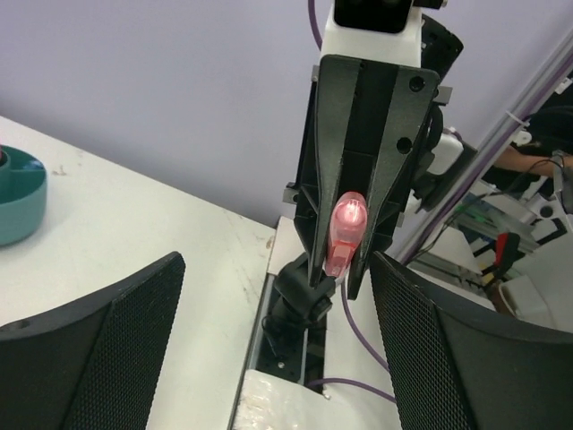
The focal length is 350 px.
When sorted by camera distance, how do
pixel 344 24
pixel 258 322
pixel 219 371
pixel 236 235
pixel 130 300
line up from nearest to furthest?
1. pixel 130 300
2. pixel 344 24
3. pixel 219 371
4. pixel 258 322
5. pixel 236 235

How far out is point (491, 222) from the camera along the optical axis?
1339 millimetres

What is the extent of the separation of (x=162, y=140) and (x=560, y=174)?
781 mm

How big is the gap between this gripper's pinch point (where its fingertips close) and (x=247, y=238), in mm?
600

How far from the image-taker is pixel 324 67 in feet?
0.61

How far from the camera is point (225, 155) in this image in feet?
2.51

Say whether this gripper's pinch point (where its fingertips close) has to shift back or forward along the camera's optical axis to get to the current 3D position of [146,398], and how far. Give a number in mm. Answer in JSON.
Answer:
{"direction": "back", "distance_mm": 37}

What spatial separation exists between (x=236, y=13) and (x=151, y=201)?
1.276ft

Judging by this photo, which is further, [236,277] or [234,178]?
[234,178]

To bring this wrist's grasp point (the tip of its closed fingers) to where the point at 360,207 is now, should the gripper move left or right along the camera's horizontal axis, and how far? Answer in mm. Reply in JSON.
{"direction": "right", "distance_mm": 37}

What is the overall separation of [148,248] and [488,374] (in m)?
0.62

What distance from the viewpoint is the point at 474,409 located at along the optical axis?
0.07 metres

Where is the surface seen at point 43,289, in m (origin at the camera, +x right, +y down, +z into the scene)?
(-0.349, 0.101, 0.484)

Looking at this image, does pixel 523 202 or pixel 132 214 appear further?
pixel 523 202

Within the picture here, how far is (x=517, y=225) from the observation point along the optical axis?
1.21m

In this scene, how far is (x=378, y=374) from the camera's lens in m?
0.60

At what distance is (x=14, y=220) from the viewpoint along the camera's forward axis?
48.1 centimetres

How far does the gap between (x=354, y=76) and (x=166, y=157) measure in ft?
2.22

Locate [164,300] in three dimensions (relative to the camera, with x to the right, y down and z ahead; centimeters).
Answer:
(-4.7, 3.0, 12.8)

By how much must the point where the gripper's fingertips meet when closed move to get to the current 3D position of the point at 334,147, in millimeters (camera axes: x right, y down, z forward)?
(30, -60, 31)

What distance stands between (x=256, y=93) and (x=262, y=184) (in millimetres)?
200

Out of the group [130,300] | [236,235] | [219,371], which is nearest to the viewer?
[130,300]

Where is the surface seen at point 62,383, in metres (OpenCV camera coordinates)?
(-0.047, 0.034, 0.070)

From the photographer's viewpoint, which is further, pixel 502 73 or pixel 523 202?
pixel 523 202

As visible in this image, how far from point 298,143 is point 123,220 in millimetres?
374

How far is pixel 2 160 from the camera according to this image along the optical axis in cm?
47.7

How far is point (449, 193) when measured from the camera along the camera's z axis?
0.72 metres
